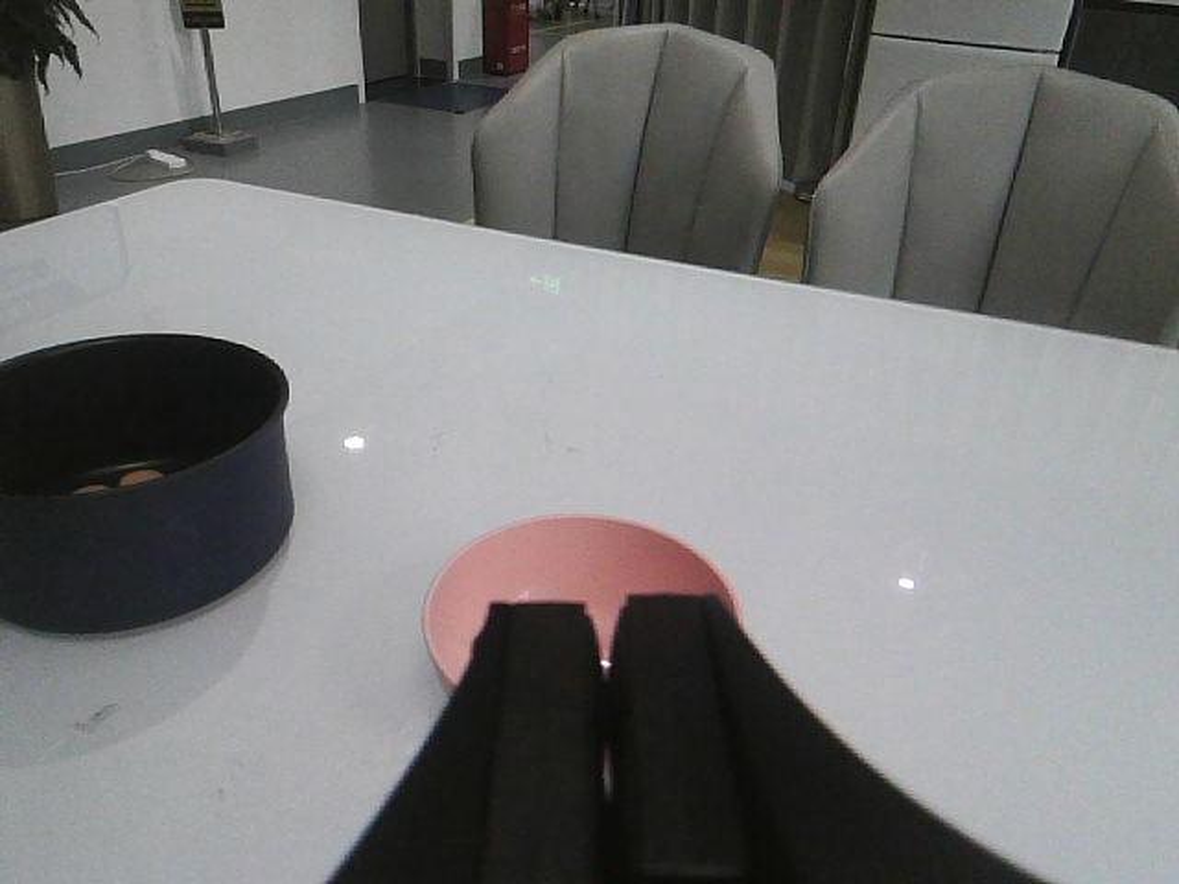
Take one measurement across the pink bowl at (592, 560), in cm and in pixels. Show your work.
Real size: about 13.0 cm
Edge pixels: (425, 613), (712, 565)
Size in the image = sqrt((712 - 425)^2 + (613 - 565)^2) = 291 px
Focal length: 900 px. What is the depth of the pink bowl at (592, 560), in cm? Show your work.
Depth = focal length * real size / size in the image = 900 * 13.0 / 291 = 40.2 cm
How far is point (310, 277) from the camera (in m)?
0.855
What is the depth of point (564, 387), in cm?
68.3
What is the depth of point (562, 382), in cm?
69.2
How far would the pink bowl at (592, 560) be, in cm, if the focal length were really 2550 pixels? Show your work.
Depth = focal length * real size / size in the image = 2550 * 13.0 / 291 = 113.9 cm
